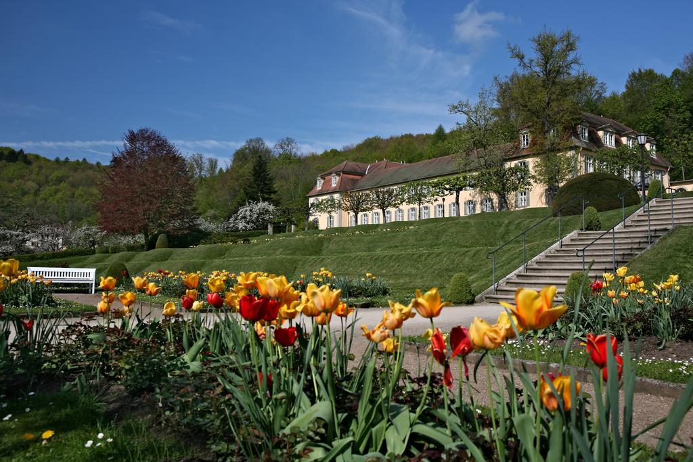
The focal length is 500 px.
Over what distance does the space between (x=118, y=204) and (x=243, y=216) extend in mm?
15896

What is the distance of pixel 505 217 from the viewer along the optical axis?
27703 millimetres

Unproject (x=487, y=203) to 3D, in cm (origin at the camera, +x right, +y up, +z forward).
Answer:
(1194, 229, 4212)

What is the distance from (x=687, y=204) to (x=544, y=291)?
56.2 feet

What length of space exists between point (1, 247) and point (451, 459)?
4926cm

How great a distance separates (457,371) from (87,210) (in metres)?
74.2

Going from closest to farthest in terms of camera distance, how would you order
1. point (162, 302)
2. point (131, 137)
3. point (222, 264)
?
point (162, 302), point (222, 264), point (131, 137)

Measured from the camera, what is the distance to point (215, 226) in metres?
51.8

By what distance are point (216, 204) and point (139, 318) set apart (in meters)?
71.7

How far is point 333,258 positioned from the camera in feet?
71.0

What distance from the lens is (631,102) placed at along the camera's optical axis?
5859cm

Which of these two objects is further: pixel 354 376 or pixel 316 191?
pixel 316 191

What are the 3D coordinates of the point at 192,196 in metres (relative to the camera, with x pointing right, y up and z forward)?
(-13.33, 2.99, 43.09)

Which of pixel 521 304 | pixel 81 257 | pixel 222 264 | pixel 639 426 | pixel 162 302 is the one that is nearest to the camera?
pixel 521 304

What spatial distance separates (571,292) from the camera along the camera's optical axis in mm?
8406

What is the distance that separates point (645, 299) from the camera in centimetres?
693

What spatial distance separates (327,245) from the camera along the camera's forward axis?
27375 mm

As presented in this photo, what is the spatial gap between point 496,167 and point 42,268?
1116 inches

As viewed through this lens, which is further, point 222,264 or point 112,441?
point 222,264

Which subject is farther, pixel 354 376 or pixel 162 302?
pixel 162 302

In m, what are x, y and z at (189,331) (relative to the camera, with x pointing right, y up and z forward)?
(-1.41, -0.91, 4.48)

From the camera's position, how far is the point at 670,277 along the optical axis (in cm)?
638

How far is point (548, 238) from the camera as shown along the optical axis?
61.6 feet
